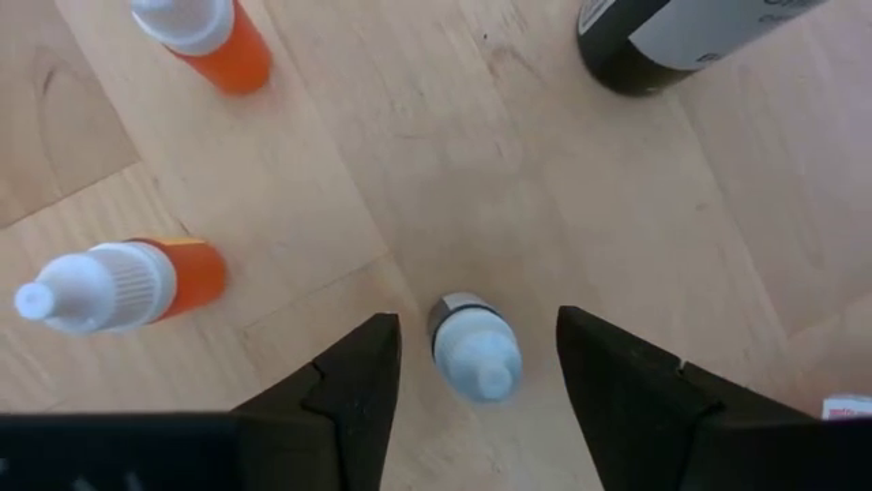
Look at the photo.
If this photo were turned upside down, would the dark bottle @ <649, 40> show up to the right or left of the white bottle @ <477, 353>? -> left
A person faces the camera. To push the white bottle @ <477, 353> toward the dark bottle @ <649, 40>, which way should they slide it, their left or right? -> left
